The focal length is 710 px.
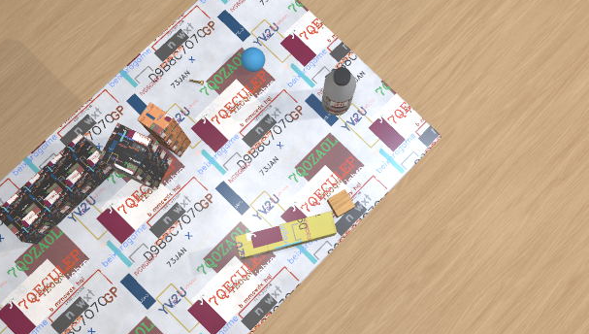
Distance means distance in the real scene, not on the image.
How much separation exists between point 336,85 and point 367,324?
986 mm

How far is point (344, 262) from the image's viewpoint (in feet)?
6.669

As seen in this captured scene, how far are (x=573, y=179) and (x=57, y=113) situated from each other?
153.5 cm

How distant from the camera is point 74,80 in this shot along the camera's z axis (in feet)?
6.954

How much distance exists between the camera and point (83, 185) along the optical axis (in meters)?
1.284

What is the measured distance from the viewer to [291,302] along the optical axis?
2.015 m

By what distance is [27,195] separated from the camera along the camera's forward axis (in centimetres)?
127.3

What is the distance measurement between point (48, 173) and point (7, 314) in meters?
0.269

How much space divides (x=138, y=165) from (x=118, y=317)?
319 mm

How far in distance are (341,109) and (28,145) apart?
114.4cm

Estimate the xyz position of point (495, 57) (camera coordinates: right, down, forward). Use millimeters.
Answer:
(615, -335, 2132)

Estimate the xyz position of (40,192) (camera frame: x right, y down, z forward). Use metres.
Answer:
(-0.445, 0.045, 1.274)

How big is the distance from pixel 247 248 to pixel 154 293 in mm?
208

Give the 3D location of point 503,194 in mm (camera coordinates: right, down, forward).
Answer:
(618, 82, 2064)

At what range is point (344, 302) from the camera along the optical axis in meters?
2.014

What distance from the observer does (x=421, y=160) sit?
6.826 ft

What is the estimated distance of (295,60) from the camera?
4.558 ft

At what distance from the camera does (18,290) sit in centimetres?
131.9
